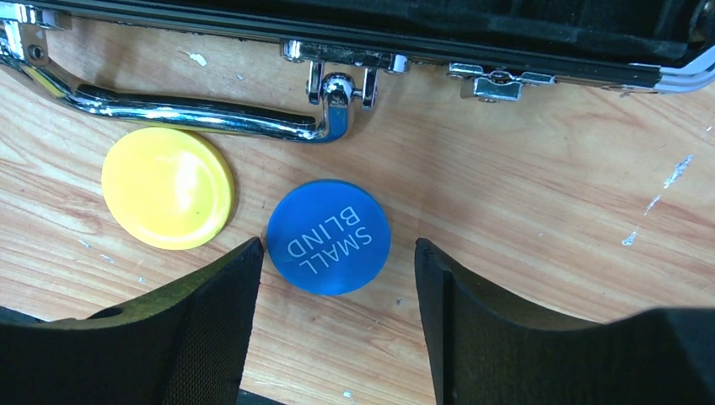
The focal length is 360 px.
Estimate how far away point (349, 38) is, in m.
0.091
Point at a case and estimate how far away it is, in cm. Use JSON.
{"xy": [506, 34], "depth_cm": 9.0}
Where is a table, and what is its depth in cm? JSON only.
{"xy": [548, 169], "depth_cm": 14.4}
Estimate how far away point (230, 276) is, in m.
0.109
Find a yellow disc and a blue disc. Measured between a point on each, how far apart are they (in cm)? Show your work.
Yellow disc: pixel (168, 187), depth ~ 14.0 cm
Blue disc: pixel (328, 237), depth ~ 14.3 cm
Gap across the image ~ 6.5 cm
Depth gap = 14.3 - 14.0 = 0.3 cm
Straight-line distance = sqrt(gap across the image**2 + depth gap**2) = sqrt(6.5**2 + 0.3**2) = 6.5 cm
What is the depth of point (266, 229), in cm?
15.1
